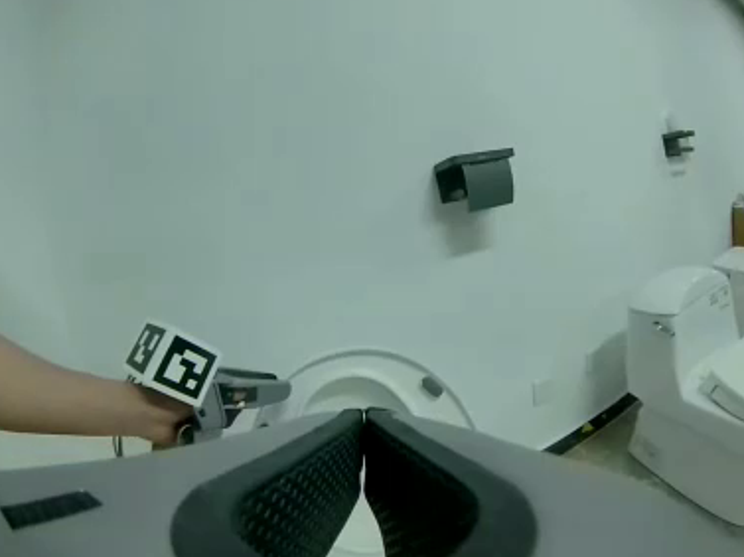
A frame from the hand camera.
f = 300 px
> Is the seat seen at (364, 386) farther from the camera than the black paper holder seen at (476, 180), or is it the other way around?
the black paper holder
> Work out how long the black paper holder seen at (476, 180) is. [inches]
7.2 in
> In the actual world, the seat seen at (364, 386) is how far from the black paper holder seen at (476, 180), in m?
0.486 m
